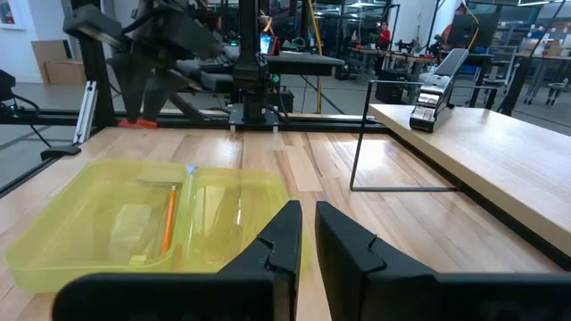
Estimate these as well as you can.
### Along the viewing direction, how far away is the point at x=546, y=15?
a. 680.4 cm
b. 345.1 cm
b

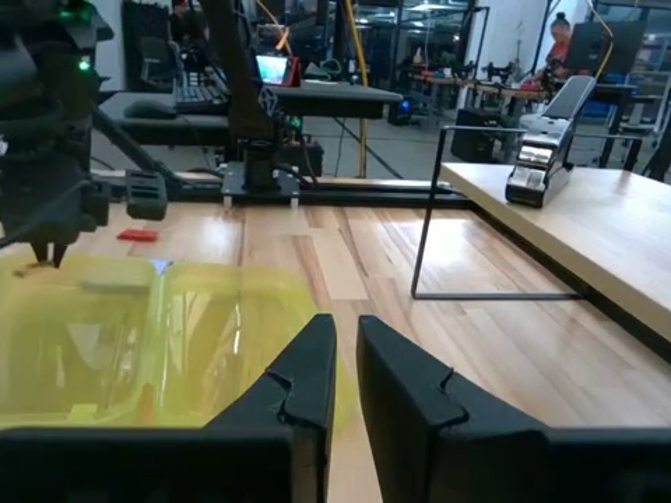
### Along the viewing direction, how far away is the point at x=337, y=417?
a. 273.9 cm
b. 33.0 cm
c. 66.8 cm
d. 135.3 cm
b

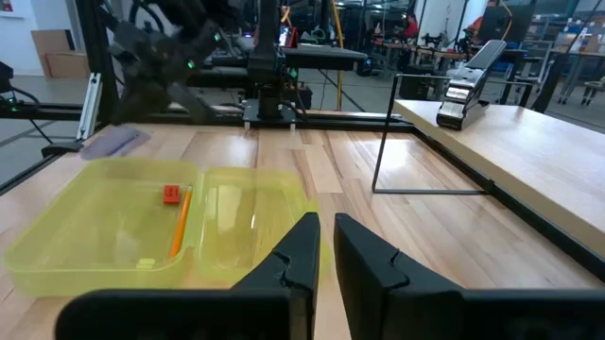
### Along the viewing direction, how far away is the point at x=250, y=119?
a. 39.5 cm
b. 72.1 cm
b

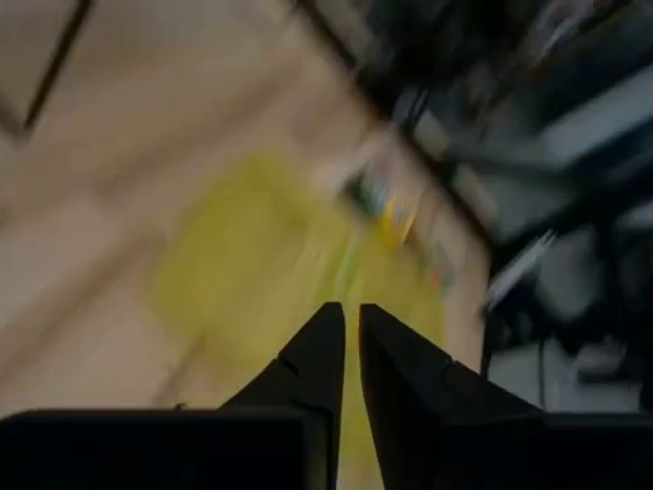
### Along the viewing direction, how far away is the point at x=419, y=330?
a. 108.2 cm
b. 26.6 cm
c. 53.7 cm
c

